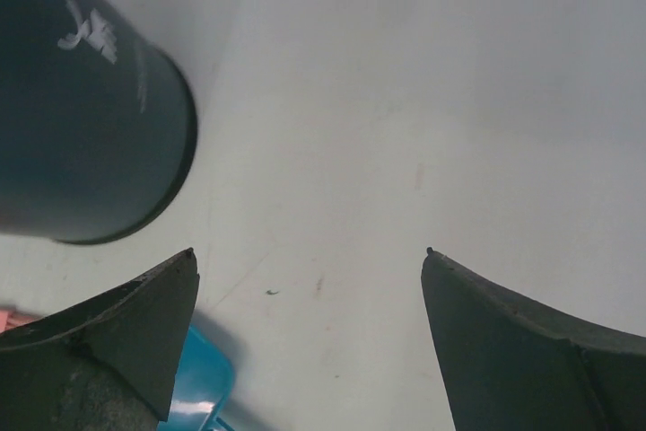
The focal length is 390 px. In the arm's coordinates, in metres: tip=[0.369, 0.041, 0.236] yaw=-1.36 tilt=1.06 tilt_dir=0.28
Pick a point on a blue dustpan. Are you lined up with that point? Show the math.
Blue dustpan: pixel (203, 386)
Going straight down, the gripper lands at: (340, 270)
Gap right in the picture ≈ -0.132 m
Gap up in the picture ≈ -0.109 m
Picture right, in the arm's axes = (cos(yaw), sin(yaw)) = (cos(-1.36), sin(-1.36)) = (0.209, -0.978)
Picture up, in the arm's axes = (-sin(yaw), cos(yaw)) = (0.978, 0.209)
Move = gap right × picture right + gap up × picture up = -0.132 × (0.209, -0.978) + (-0.109) × (0.978, 0.209) = (-0.134, 0.106) m
New position = tip + move = (0.369, 0.041) + (-0.134, 0.106) = (0.235, 0.147) m
Length of the move = √((-0.134)² + 0.106²) = 0.171 m
Lined up (within 0.02 m)? 0.171 ≥ 0.02, so no
